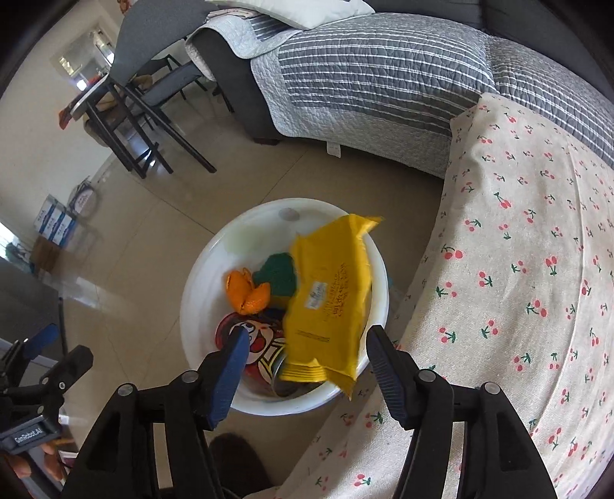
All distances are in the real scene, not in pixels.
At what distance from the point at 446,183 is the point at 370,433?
318 mm

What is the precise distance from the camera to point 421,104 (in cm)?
30.6

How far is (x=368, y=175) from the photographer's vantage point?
0.595 meters

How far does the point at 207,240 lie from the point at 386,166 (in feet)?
1.869

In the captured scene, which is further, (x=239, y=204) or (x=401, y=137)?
(x=239, y=204)

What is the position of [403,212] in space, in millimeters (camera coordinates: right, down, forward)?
(225, -138, 522)

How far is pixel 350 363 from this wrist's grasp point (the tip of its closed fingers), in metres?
0.029

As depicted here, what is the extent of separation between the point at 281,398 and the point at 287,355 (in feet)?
0.111

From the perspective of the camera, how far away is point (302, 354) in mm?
156

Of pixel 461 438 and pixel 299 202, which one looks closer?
pixel 461 438

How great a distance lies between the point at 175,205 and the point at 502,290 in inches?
39.96

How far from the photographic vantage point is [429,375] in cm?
7.1

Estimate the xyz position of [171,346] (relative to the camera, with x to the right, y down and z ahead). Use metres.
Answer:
(-0.386, 0.216, 0.563)

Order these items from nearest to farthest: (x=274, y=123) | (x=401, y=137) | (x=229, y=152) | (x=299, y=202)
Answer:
(x=299, y=202) → (x=401, y=137) → (x=274, y=123) → (x=229, y=152)

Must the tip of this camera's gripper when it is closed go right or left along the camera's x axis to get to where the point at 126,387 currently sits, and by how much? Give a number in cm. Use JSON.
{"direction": "left", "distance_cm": 6.7}

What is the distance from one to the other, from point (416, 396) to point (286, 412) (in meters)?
0.104

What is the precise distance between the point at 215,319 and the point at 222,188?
0.660m

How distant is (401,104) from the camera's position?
330 mm

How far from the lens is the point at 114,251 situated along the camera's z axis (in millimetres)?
884

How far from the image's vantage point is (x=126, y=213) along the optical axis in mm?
994

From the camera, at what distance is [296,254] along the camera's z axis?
0.222 m

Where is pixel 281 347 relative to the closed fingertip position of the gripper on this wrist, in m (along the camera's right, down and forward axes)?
(-0.022, 0.022, 0.042)

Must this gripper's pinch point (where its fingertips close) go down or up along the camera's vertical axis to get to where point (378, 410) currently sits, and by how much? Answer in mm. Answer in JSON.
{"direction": "down", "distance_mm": 46}

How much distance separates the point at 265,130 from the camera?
691mm

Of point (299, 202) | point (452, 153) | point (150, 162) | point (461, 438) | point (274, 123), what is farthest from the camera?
point (150, 162)

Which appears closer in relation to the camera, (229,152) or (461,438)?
(461,438)

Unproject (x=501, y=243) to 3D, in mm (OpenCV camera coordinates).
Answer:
(142, -20, 130)
